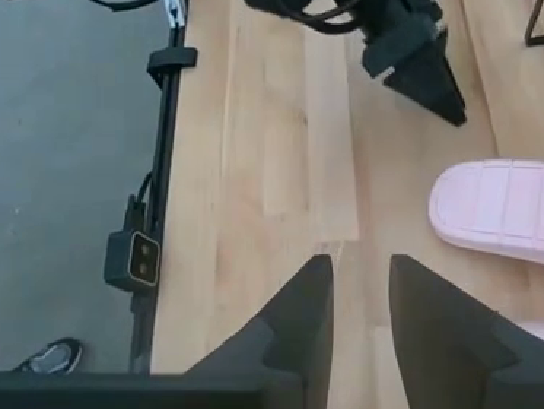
- pixel (70, 257) depth (from camera): 154.6cm
- pixel (540, 304) z distance from camera: 36.7cm
- Euclidean distance pixel (99, 43) to pixel (70, 257): 89.9cm
- depth order pixel (382, 29) vs pixel (436, 329) - farther: Pixel (382, 29)
